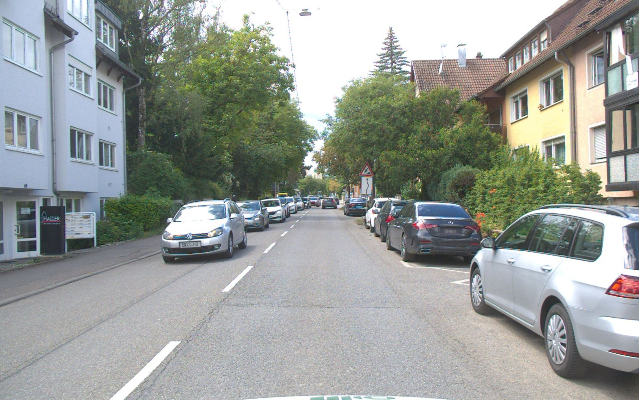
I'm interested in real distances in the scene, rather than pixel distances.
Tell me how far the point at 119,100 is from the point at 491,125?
65.7 ft

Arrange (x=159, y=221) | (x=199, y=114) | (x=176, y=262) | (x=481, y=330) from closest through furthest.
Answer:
(x=481, y=330) → (x=176, y=262) → (x=159, y=221) → (x=199, y=114)

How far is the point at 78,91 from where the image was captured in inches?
846

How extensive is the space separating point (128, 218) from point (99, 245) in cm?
309

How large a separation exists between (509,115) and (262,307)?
25.6 m

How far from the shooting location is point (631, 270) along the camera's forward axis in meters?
4.06

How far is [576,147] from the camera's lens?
2191 centimetres

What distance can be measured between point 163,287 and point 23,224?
1609 cm

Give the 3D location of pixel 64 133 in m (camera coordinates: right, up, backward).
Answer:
(-9.86, 2.28, -20.37)

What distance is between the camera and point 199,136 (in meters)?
34.9

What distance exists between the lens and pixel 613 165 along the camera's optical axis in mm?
17798

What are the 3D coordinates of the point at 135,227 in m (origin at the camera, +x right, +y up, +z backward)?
(-7.65, -1.17, -21.76)

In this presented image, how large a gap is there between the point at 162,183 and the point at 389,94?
13.5m

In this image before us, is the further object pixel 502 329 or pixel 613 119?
pixel 613 119

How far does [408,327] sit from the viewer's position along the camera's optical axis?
21.3 feet

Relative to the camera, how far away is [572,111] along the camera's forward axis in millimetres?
22268

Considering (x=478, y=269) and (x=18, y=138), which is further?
(x=18, y=138)

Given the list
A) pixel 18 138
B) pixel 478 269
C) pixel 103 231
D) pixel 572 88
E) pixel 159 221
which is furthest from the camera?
pixel 159 221

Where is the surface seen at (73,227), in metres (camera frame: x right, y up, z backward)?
(-9.03, -1.06, -19.28)

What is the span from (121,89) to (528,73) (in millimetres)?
20250

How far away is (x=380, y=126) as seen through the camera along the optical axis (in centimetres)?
2818

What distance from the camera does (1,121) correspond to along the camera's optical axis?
1616cm

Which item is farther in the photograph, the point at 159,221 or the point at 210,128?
the point at 210,128
